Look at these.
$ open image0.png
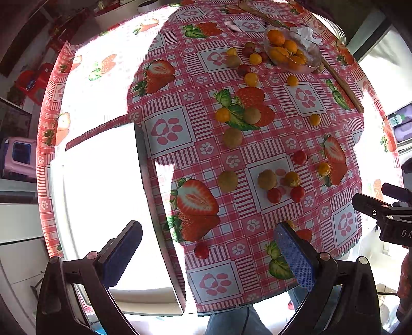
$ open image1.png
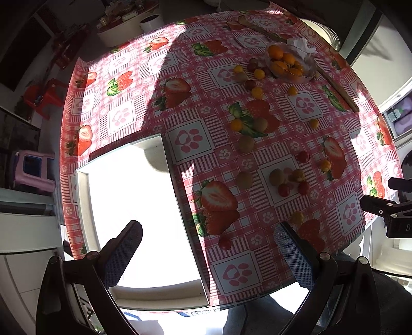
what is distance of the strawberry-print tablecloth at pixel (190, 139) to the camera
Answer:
~26.9 cm.
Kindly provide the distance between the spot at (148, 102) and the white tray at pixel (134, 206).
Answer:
~21.1 cm.
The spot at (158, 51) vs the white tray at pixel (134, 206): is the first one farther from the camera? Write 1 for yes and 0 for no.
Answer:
1
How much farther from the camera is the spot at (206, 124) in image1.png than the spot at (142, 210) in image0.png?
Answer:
6.2 cm.
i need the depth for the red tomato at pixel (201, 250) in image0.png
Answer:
~19.3 cm.
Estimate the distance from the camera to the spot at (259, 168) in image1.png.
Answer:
~25.1 cm.
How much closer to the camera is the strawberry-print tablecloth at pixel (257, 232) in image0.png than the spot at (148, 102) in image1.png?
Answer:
8.9 cm.
